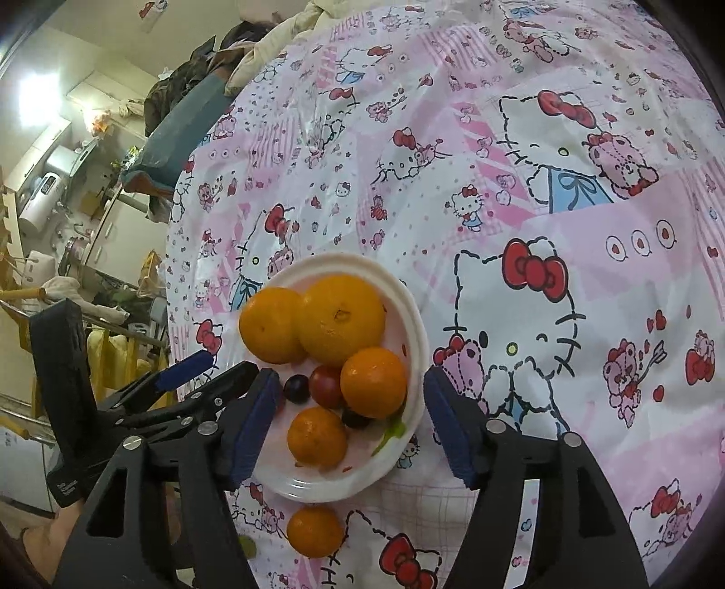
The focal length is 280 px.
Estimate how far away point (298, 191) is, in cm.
30.7
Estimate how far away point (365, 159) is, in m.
0.25
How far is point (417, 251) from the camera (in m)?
0.20
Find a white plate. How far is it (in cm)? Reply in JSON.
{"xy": [300, 483], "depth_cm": 17.2}
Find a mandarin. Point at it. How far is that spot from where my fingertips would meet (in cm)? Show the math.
Where the fingertips would meet: pixel (354, 379), depth ≈ 12.9 cm
Mandarin: pixel (340, 313), depth ≈ 17.5 cm
Ahead = object depth − fingertip depth = 17.5 − 12.9 = 4.6 cm
Right of the fingertips ≈ -0.8 cm
Down from the fingertips ≈ -2.9 cm
Distance = √(ahead² + right² + down²) = √(4.6² + (-0.8)² + (-2.9)²) = 5.5 cm
